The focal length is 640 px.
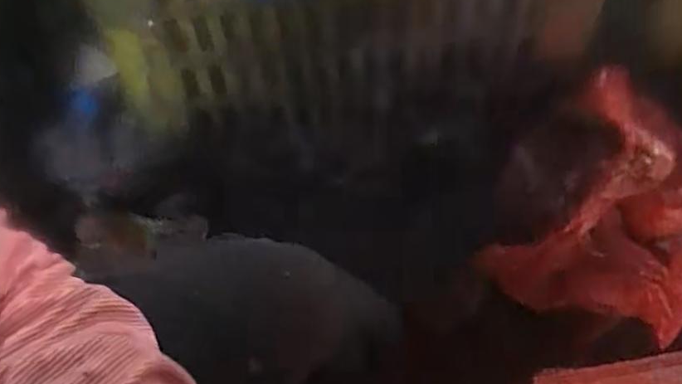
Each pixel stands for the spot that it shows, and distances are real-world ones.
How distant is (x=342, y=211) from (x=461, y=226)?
16.3cm

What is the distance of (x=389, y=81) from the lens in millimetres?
725

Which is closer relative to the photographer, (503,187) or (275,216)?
(503,187)

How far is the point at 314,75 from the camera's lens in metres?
0.74

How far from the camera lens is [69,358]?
29.4cm

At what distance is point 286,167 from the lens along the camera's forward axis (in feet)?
2.73

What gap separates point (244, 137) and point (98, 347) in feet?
1.68

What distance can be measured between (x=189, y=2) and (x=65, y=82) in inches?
11.10

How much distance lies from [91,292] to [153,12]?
0.35 m

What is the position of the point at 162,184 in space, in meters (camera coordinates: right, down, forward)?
(-0.234, -0.009, 0.844)

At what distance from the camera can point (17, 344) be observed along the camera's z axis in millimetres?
297

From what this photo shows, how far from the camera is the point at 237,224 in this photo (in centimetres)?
87.4

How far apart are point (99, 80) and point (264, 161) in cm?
22.3

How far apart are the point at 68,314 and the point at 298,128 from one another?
1.660 feet

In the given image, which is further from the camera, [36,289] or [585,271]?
[585,271]

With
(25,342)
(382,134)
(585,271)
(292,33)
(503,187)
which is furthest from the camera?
(382,134)

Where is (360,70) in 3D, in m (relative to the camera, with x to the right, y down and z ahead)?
(0.021, -0.131, 0.701)

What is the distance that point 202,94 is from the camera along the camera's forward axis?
73.6 centimetres

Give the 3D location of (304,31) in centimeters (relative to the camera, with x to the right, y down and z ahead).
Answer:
(-3.7, -16.1, 65.4)

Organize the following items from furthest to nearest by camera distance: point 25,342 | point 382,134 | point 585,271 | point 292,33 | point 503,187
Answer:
point 382,134
point 503,187
point 292,33
point 585,271
point 25,342

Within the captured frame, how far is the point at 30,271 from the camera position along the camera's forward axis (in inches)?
12.90

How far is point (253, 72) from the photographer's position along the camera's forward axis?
0.71 meters
